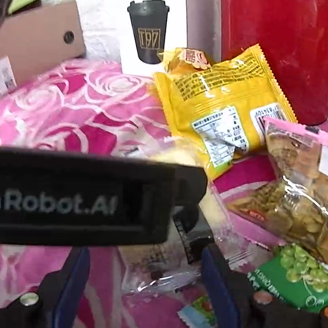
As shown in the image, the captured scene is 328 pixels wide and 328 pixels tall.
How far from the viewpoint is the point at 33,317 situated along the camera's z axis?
0.056 metres

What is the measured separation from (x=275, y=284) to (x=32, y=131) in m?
0.243

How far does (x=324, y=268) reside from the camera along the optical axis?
0.081 m

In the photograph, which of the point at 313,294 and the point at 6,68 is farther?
the point at 6,68

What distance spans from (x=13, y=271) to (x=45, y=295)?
0.080m

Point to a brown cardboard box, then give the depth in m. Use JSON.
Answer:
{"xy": [21, 52], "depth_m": 0.324}

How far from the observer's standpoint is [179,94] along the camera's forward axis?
166 mm

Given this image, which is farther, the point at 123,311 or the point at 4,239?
the point at 123,311

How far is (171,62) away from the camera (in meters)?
0.235

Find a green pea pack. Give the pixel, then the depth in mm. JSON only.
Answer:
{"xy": [311, 281], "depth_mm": 79}

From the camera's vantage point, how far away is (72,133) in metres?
0.212

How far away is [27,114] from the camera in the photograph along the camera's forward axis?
260mm

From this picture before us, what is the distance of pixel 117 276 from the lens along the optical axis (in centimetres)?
12.0

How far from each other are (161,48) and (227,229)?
0.750 feet

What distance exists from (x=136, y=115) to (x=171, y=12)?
0.131 m

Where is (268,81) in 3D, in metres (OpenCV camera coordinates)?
(0.080, -0.064, 0.174)

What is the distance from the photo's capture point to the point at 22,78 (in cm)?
34.4

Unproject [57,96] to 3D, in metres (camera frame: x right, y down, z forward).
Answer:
(-0.128, -0.085, 0.280)
